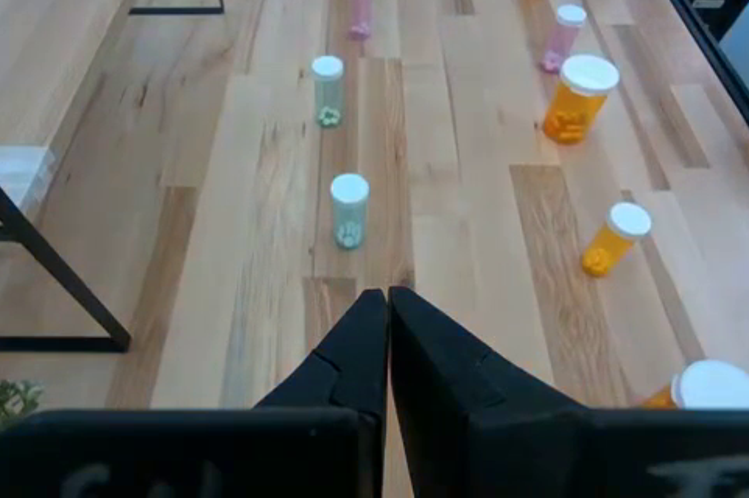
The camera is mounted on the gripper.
### Seen from the camera, would moving leftward make the gripper's sideways miss of the orange white-capped bottle seen at column 625, row 226 worse?
1: no
2: yes
2

### As the camera sees it, are both 'the gripper isn't right of the orange white-capped bottle seen at column 625, row 226' and 'the orange white-capped bottle seen at column 625, row 226 isn't left of the gripper' true?
1: yes
2: no
1

